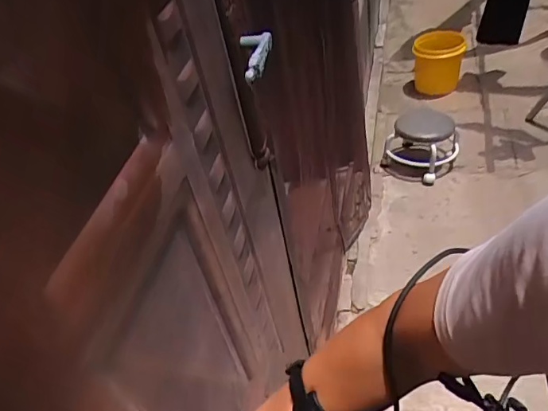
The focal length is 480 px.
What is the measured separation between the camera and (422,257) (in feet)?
6.210

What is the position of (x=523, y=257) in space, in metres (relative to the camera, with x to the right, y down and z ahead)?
(0.131, 0.027, 0.254)

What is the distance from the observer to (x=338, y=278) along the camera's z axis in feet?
5.514

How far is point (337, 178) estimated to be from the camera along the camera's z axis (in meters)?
2.325

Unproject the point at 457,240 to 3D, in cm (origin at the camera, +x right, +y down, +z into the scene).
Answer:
(78.1, 15.2, 205.9)

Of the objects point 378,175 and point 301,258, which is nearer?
point 301,258

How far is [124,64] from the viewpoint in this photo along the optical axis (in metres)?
0.462

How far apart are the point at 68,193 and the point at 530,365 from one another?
454mm

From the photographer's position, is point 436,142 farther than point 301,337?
Yes

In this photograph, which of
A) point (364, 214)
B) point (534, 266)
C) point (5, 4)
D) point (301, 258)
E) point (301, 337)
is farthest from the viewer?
point (364, 214)

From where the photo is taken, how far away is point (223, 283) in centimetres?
71.7

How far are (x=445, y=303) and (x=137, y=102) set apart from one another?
1.131 feet

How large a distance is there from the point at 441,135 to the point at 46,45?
2168 mm

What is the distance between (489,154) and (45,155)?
240.9cm

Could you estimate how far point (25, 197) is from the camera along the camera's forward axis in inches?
20.16

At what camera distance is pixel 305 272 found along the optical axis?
4.869 feet

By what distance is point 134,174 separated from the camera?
0.482m

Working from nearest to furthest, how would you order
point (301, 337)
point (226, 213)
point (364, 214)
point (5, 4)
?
point (5, 4)
point (226, 213)
point (301, 337)
point (364, 214)

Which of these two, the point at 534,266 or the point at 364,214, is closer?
the point at 534,266

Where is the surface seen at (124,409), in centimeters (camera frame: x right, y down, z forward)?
(-15.4, 21.0, 47.7)

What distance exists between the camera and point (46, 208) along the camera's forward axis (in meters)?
0.522

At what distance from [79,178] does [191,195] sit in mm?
139

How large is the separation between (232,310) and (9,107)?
0.440 metres
